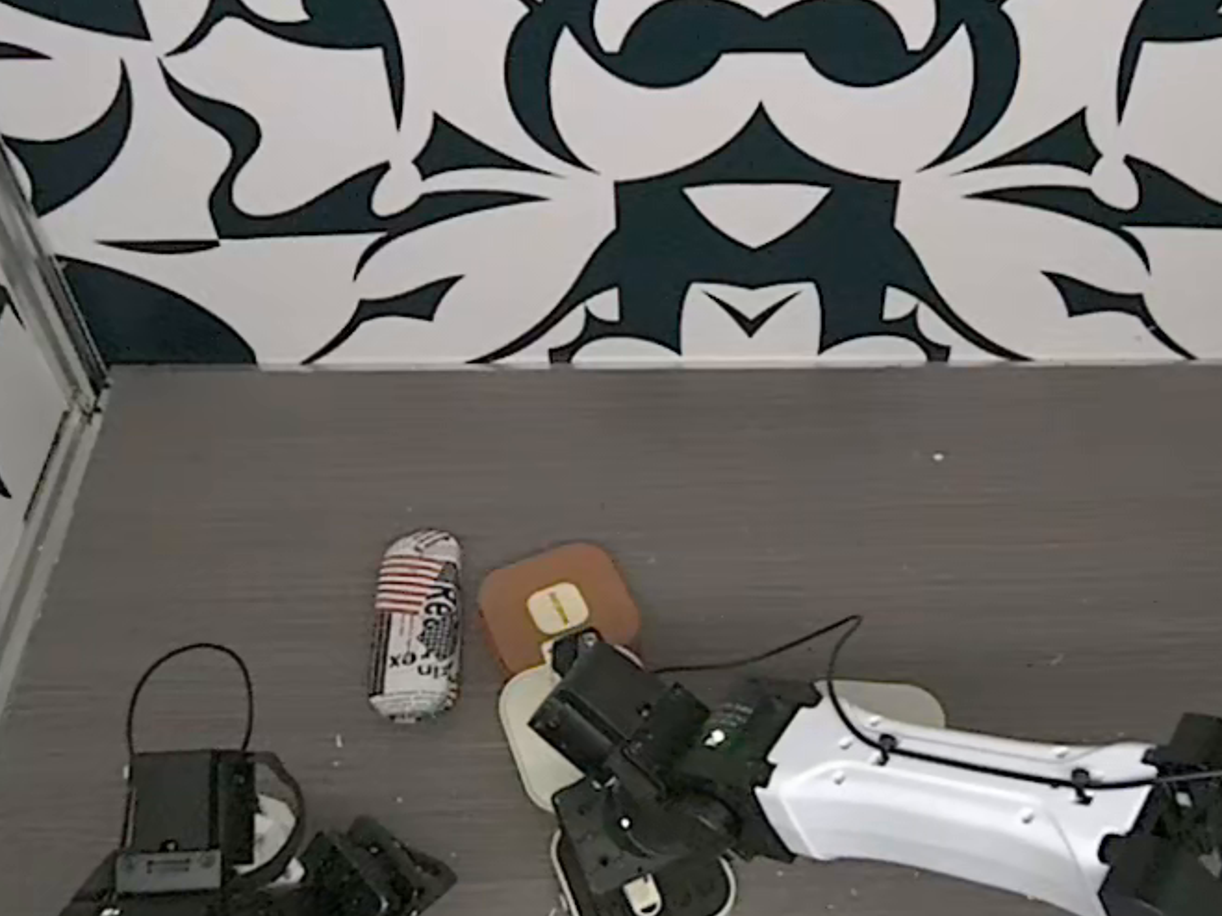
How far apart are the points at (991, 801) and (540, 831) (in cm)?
44.5
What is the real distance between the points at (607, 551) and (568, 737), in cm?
36.0
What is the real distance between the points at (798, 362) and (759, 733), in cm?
64.8
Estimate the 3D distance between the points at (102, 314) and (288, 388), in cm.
16.8
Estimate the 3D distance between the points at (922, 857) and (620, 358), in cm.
73.4
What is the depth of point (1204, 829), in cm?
56.5
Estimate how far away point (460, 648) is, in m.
1.037
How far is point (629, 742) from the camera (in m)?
0.710
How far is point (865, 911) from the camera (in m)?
0.922
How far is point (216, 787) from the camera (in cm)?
70.6
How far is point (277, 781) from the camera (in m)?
0.740
